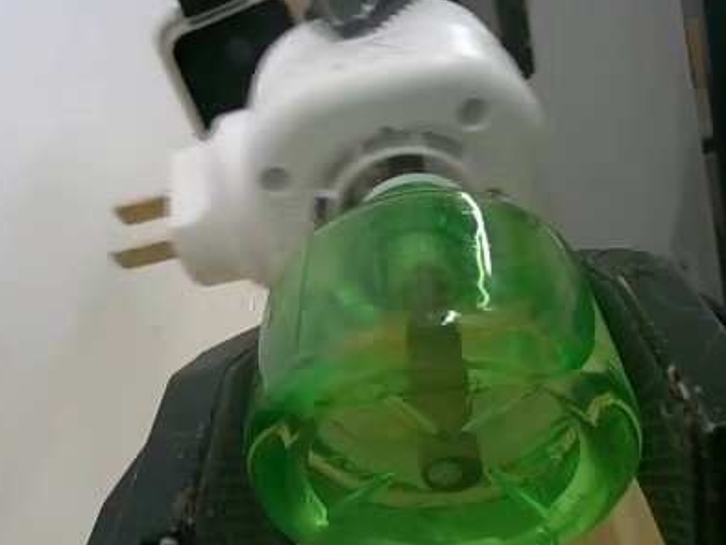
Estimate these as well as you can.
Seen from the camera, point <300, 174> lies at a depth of 117 mm.
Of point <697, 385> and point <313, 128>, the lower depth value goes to point <697, 385>.
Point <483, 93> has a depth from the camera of 110 mm.
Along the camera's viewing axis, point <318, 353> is 74 mm out.
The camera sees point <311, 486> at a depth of 80 mm.
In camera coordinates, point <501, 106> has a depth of 111 mm.
